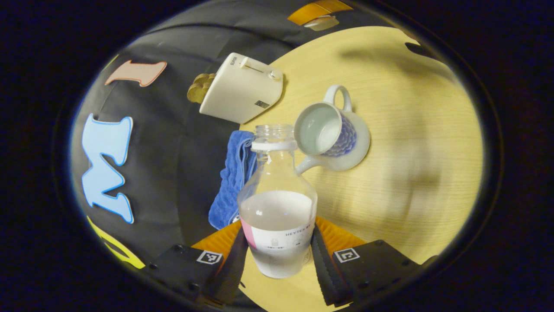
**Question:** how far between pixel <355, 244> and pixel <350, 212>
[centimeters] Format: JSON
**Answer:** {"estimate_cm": 7.5}

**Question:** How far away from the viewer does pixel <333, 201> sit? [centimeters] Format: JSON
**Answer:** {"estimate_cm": 16.2}

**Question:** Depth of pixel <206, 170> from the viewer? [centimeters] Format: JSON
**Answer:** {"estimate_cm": 39.6}

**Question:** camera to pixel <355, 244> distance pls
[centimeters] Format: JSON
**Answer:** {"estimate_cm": 7.3}

